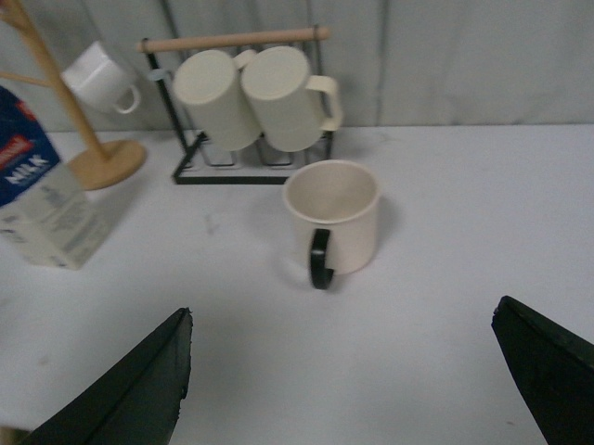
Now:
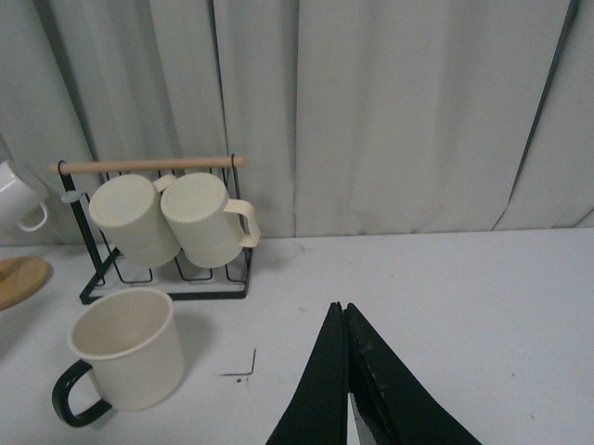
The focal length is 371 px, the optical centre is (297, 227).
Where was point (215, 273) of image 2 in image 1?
[295, 160]
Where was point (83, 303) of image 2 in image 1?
[176, 183]
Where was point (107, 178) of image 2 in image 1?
[188, 56]
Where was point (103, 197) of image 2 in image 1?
[185, 73]
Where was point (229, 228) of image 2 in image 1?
[310, 108]
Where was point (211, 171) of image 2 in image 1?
[291, 45]
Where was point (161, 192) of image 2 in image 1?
[241, 69]
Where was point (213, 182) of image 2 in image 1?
[295, 56]
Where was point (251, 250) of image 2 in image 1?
[331, 138]
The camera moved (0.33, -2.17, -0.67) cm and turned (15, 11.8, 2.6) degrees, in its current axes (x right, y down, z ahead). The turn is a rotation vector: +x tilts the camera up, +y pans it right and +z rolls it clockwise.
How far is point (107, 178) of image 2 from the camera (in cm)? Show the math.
In image 1: (188, 56)
Lens distortion: small
Corrected for the turn = (188, 56) rotated by (-15, -11.8, -2.6) degrees = (105, 161)
Parallax in y = 161 - 178 = -17 px
Pixels from centre = 161 - 227 = -66 px
Depth = (focal length * move down - pixels from centre * move ahead) / parallax = (371 * (-2.17) - (-66) * (-0.67)) / (-17) = (-805.07 - 44.22) / (-17) = -849.29 / (-17) = 50.0 cm
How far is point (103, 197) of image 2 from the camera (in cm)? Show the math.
In image 1: (185, 73)
Lens distortion: small
Corrected for the turn = (185, 73) rotated by (-15, -11.8, -2.6) degrees = (101, 177)
Parallax in y = 177 - 197 = -20 px
Pixels from centre = 177 - 227 = -50 px
Depth = (focal length * move down - pixels from centre * move ahead) / parallax = (371 * (-2.17) - (-50) * (-0.67)) / (-20) = (-805.07 - 33.5) / (-20) = -838.57 / (-20) = 41.9 cm
